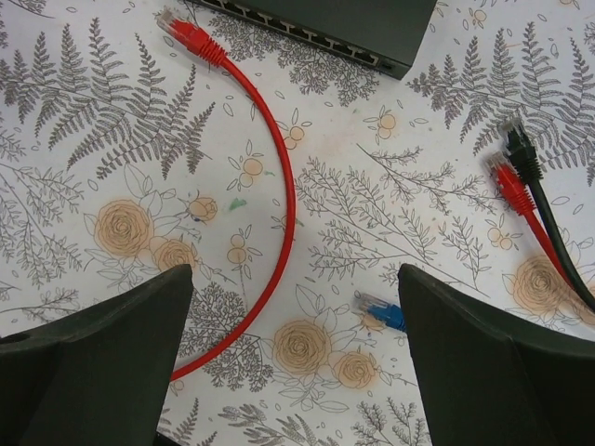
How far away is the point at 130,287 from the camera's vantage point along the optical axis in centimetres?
25.2

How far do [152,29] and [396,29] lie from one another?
0.157m

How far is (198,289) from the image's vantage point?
25.2cm

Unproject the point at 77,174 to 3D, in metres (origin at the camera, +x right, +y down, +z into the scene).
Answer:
(-0.150, -0.036, 0.247)

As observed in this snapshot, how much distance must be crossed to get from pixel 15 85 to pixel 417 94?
270 mm

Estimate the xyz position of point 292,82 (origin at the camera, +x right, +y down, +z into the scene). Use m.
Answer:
(-0.004, -0.096, 0.241)

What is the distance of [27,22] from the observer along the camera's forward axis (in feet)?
0.788

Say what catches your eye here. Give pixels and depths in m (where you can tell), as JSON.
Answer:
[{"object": "table", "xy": [391, 215], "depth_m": 0.247}, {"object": "blue plug", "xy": [376, 308], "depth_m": 0.241}, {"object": "red plug", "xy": [191, 36], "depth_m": 0.219}, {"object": "black plug", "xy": [516, 144], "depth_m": 0.229}, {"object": "red cable", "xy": [290, 215]}]

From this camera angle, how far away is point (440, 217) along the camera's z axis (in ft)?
0.808

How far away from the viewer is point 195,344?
255mm

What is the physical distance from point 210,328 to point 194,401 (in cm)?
5.5

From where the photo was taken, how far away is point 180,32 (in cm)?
21.8

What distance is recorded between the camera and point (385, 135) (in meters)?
0.243

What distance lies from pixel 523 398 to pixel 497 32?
250 mm

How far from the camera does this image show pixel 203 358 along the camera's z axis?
25.2 centimetres
